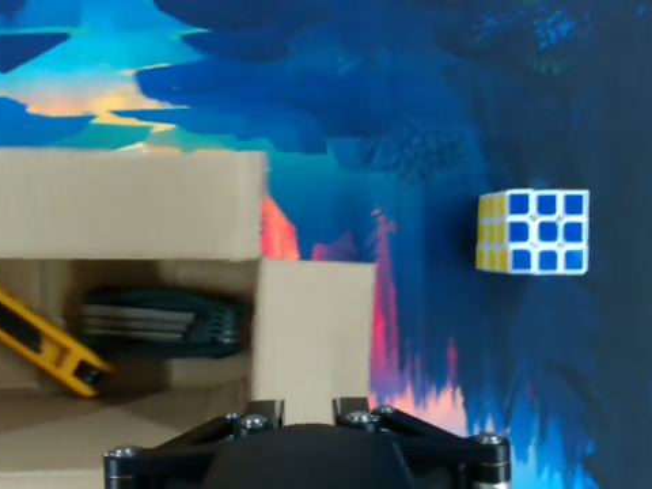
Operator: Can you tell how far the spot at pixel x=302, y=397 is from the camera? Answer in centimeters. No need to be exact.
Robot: About 31 cm from the camera.
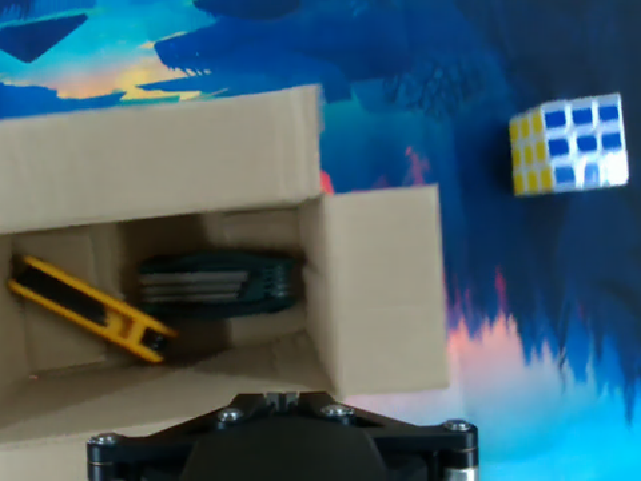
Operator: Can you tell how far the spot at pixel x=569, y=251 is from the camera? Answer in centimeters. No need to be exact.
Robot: About 48 cm from the camera.
